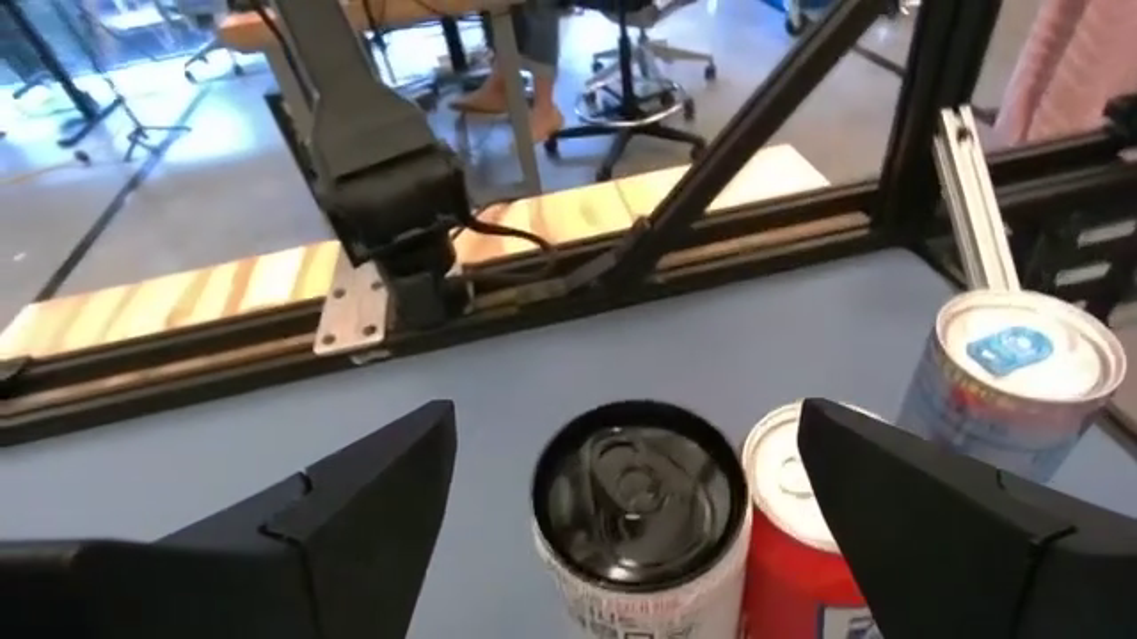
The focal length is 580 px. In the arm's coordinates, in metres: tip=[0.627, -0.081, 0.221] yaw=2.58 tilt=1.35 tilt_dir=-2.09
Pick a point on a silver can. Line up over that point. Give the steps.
Silver can: at (642, 515)
Going straight down, the gripper lands at: (644, 554)
Error right in the image ≈ 0.001 m
Error up in the image ≈ 0.009 m
Image right, in the arm's axes = (cos(yaw), sin(yaw)) = (cos(2.58), sin(2.58)) = (-0.846, 0.533)
Image up, in the arm's axes = (-sin(yaw), cos(yaw)) = (-0.533, -0.846)
Move = error right * image right + error up * image up = 0.001 * (-0.846, 0.533) + 0.009 * (-0.533, -0.846) = (-0.006, -0.007) m
New position = tip + move = (0.627, -0.081) + (-0.006, -0.007) = (0.621, -0.088) m
Length of the move = sqrt((-0.006)^2 + (-0.007)^2) = 0.009 m
Lined up before the move (within 0.02 m)? 0.009 < 0.02, so yes
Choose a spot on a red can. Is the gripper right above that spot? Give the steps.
Red can: at (802, 531)
Going straight down, the gripper lands at: (644, 554)
Error right in the image ≈ 0.044 m
Error up in the image ≈ 0.022 m
Image right, in the arm's axes = (cos(yaw), sin(yaw)) = (cos(2.58), sin(2.58)) = (-0.846, 0.533)
Image up, in the arm's axes = (-sin(yaw), cos(yaw)) = (-0.533, -0.846)
Move = error right * image right + error up * image up = 0.044 * (-0.846, 0.533) + 0.022 * (-0.533, -0.846) = (-0.049, 0.005) m
New position = tip + move = (0.627, -0.081) + (-0.049, 0.005) = (0.578, -0.076) m
Length of the move = sqrt((-0.049)^2 + 0.005^2) = 0.049 m
Lined up (within 0.02 m)? 0.049 >= 0.02, so no
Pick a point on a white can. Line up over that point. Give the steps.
White can: at (1004, 384)
Going straight down, the gripper lands at: (644, 554)
Error right in the image ≈ 0.115 m
Error up in the image ≈ 0.056 m
Image right, in the arm's axes = (cos(yaw), sin(yaw)) = (cos(2.58), sin(2.58)) = (-0.846, 0.533)
Image up, in the arm's axes = (-sin(yaw), cos(yaw)) = (-0.533, -0.846)
Move = error right * image right + error up * image up = 0.115 * (-0.846, 0.533) + 0.056 * (-0.533, -0.846) = (-0.127, 0.014) m
New position = tip + move = (0.627, -0.081) + (-0.127, 0.014) = (0.500, -0.067) m
Length of the move = sqrt((-0.127)^2 + 0.014^2) = 0.128 m
Lined up before the move (within 0.02 m)? 0.128 >= 0.02, so no
